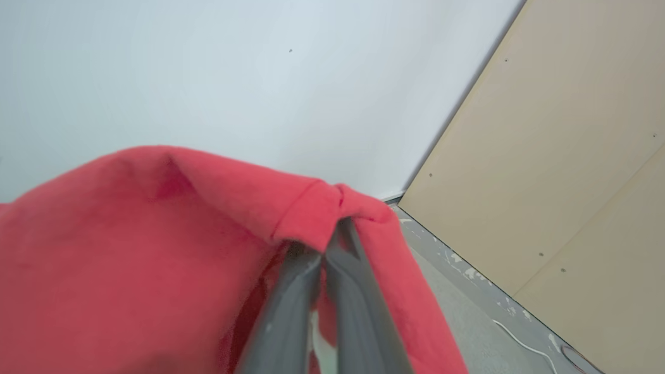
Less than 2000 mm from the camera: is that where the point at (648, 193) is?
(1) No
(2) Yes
2
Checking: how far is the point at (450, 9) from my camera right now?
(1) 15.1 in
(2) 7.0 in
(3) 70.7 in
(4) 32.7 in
4
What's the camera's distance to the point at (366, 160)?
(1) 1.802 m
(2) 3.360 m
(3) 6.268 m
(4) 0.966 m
4
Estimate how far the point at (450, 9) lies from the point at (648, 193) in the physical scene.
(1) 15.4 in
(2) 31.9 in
2
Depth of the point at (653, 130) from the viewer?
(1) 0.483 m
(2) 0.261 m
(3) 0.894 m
3
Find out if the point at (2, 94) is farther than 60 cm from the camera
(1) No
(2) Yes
1
